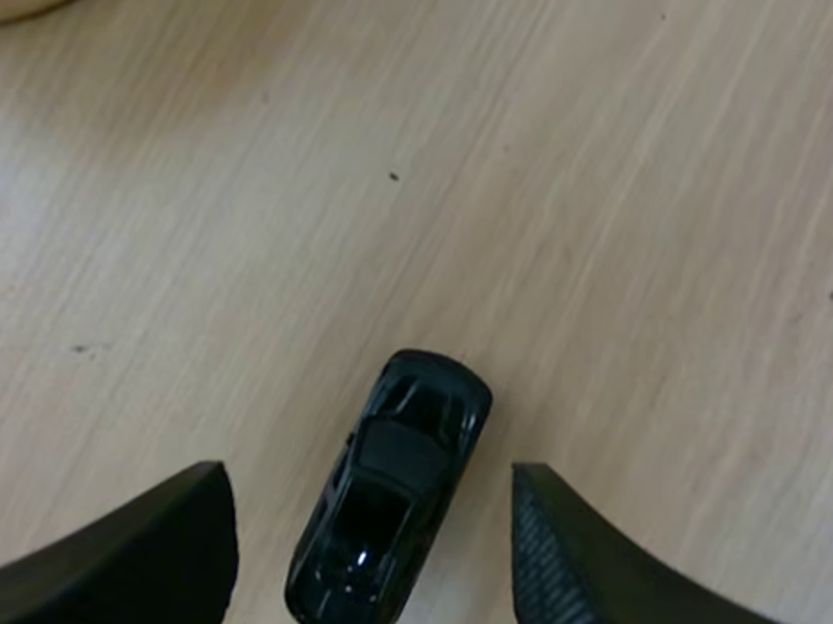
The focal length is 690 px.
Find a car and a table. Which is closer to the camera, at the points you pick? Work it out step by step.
Car: at (389, 503), depth ≈ 14.9 cm
Table: at (732, 138), depth ≈ 17.1 cm
Depths: 14.9 < 17.1
Closer: car
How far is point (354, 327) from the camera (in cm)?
17.6
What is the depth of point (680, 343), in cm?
16.7
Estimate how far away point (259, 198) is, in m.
0.182
